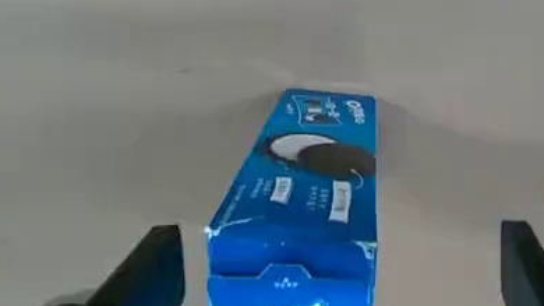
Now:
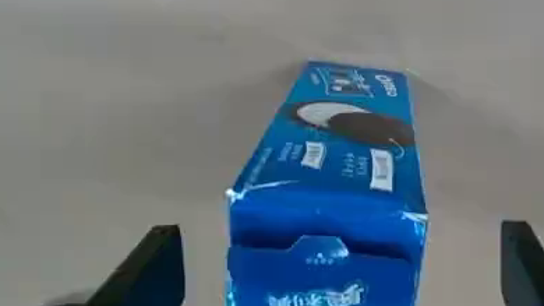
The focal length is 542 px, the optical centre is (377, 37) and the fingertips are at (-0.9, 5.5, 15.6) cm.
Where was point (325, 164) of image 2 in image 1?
[291, 198]
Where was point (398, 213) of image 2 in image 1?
[351, 242]
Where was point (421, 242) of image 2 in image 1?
[372, 266]
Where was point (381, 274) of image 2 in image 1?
[340, 294]
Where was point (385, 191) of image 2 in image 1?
[341, 222]
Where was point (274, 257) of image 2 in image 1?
[246, 283]
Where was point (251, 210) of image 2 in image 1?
[226, 244]
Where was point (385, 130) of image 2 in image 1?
[348, 161]
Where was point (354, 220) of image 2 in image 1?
[314, 249]
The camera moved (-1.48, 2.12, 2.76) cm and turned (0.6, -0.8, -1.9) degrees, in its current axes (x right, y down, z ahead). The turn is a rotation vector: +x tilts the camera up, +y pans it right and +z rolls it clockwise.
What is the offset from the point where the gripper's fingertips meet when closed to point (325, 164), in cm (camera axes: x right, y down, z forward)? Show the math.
Same point in image 1: (291, 198)
Lens distortion: small
Corrected for the turn = (291, 198) rotated by (-0.6, 0.8, 1.9) degrees = (293, 201)
Shift in y = 201 - 164 = 37 px
Pixels from centre = 201 - 37 = 164 px
Depth = (focal length * move down - pixels from centre * move ahead) / shift = (542 * 2.12 - 164 * 2.76) / 37 = (1149.04 - 452.64) / 37 = 696.4 / 37 = 18.8 cm
Right of the camera = (x - centre x) * depth / focal length = (325 - 377) * 18.8 / 542 = -1.8 cm
Down from the camera = (y - centre y) * depth / focal length = (164 - 37) * 18.8 / 542 = 4.4 cm
From the fingertips = (right, down, depth) - fingertips = (-1.8, 4.4, 18.8) - (-0.9, 5.5, 15.6) = (-0.9, -1.1, 3.2) cm
Is that point where the fingertips would close? no
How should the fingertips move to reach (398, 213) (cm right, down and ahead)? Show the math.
Same point in image 1: (351, 242)
Lens distortion: small
Corrected for the turn = (351, 242) rotated by (-0.6, 0.8, 1.9) degrees = (352, 248)
Shift in x = 352 - 398 = -46 px
Pixels from centre = 352 - 377 = -25 px
Depth = (focal length * move right - pixels from centre * move ahead) / shift = (542 * (-1.48) - (-25) * 2.76) / (-46) = (-802.16 - (-69)) / (-46) = -733.16 / (-46) = 15.9 cm
Right of the camera = (x - centre x) * depth / focal length = (398 - 377) * 15.9 / 542 = 0.6 cm
Down from the camera = (y - centre y) * depth / focal length = (213 - 37) * 15.9 / 542 = 5.2 cm
From the fingertips = (right, down, depth) - fingertips = (0.6, 5.2, 15.9) - (-0.9, 5.5, 15.6) = (1.5, -0.3, 0.3) cm
Is that point where the fingertips would close? yes
